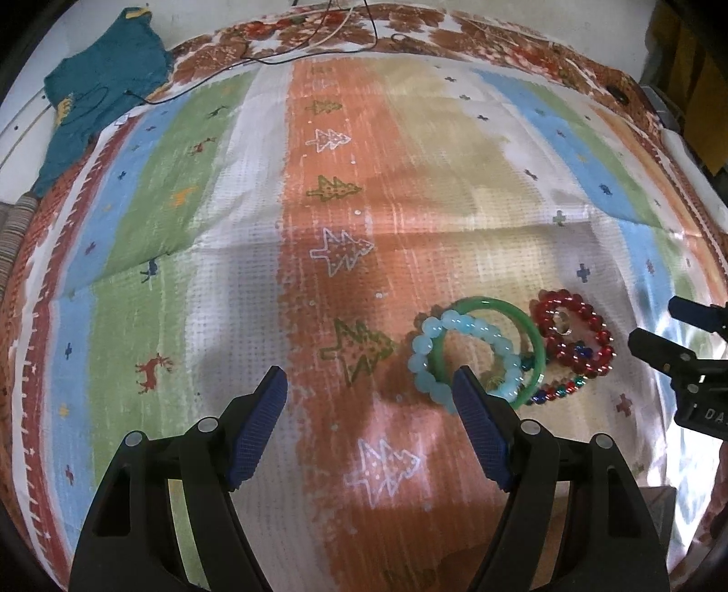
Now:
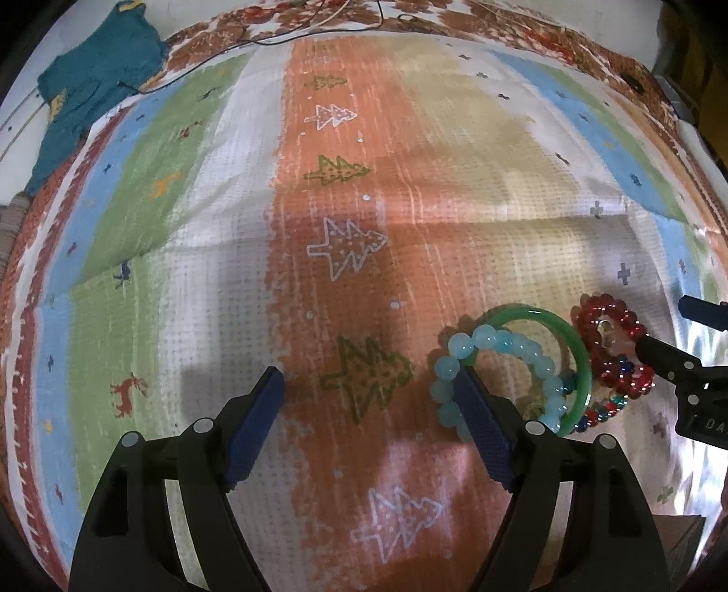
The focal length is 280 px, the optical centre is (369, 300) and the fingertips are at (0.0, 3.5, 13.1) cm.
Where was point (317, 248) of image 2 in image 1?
[318, 252]
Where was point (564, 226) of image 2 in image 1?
[524, 233]
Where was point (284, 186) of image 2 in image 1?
[290, 201]
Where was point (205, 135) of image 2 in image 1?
[218, 153]
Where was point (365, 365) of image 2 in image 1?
[356, 342]
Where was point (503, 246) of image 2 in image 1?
[467, 250]
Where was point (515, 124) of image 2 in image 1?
[490, 144]
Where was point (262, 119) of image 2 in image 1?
[268, 141]
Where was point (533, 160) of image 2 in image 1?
[502, 177]
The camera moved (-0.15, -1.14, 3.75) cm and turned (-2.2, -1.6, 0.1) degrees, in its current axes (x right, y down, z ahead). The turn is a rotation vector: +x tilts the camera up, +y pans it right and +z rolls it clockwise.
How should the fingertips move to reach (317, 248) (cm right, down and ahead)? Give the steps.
In image 1: (318, 252)
Lens distortion: small
Corrected for the turn = (318, 252) rotated by (2.2, 1.6, -0.1) degrees = (326, 241)
Shift in x = 326 - 317 = 9 px, too small to triangulate
Depth by eye ≈ 14.2 cm
Right of the camera = (x - centre x) * depth / focal length = (317 - 369) * 14.2 / 280 = -2.6 cm
Down from the camera = (y - centre y) * depth / focal length = (248 - 300) * 14.2 / 280 = -2.6 cm
Offset = (right, down, depth) - fingertips = (-2.6, -2.6, 14.2) - (0.0, 3.5, 13.1) = (-2.6, -6.1, 1.1) cm
Between the fingers? no
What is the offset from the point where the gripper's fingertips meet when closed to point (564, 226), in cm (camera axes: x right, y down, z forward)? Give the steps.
In image 1: (524, 233)
Lens distortion: too large to triangulate
Depth by eye ≈ 15.1 cm
Right of the camera ≈ 13.2 cm
Down from the camera ≈ -5.0 cm
Offset = (right, down, depth) - fingertips = (13.2, -5.0, 15.1) - (0.0, 3.5, 13.1) = (13.2, -8.5, 2.0) cm
Between the fingers? no
